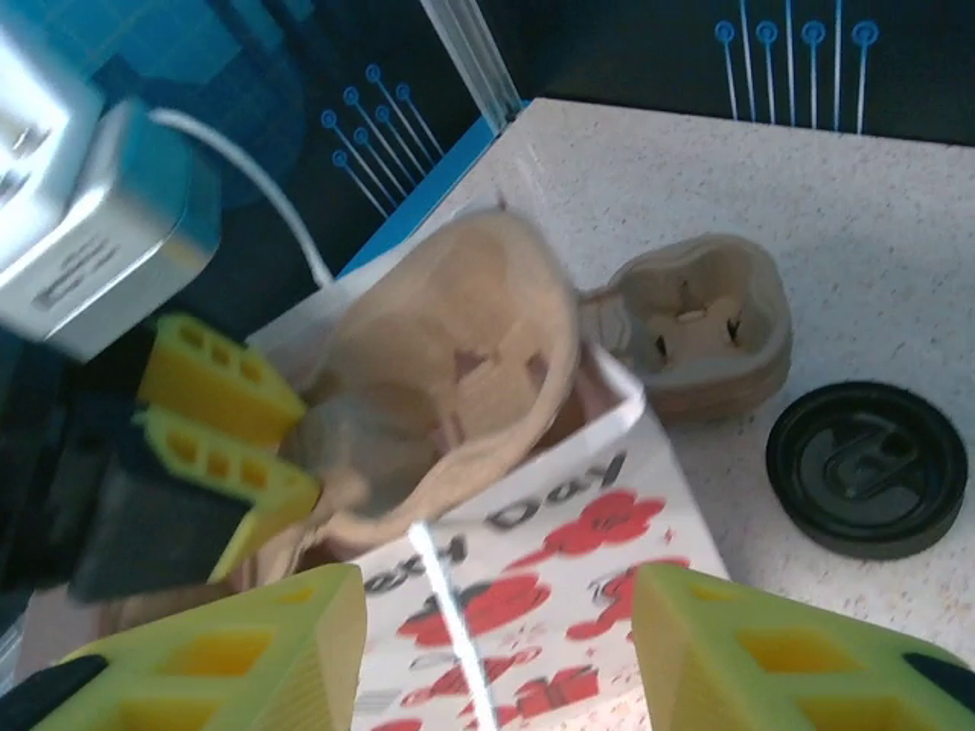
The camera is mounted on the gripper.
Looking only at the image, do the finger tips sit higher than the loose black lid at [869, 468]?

No.

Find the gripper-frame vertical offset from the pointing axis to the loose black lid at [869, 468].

Move 11.4 cm down.

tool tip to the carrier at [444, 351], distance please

About 14.3 cm.

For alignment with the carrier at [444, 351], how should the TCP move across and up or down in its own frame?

Move 1.9 cm to the left and 2.2 cm down.

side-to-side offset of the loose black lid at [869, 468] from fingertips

It comes to 20.1 cm to the right.

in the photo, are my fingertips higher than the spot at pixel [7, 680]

Yes.

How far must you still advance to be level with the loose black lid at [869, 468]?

Close to 19.4 cm.

